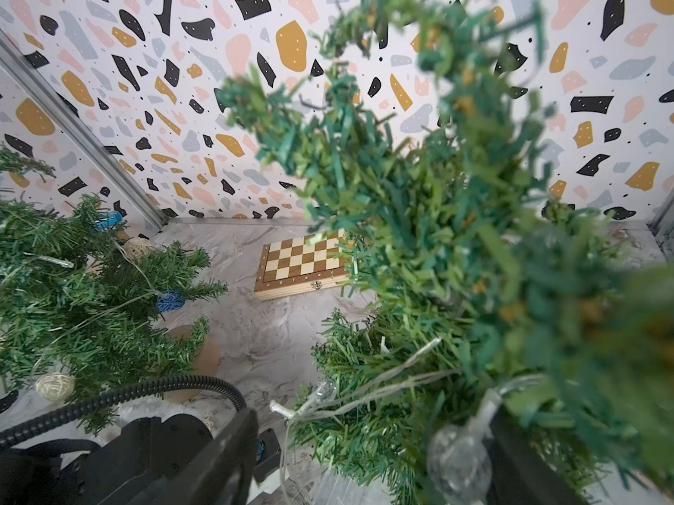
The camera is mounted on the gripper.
hmm, the foliage seen at <69, 318>... left of my hand or right? Reply in plain English. -> The foliage seen at <69, 318>? left.
Along the approach direction, how far is the foliage seen at <69, 318> past the fingertips? No need to be exact. Reply in plain English. -> 19 centimetres more.
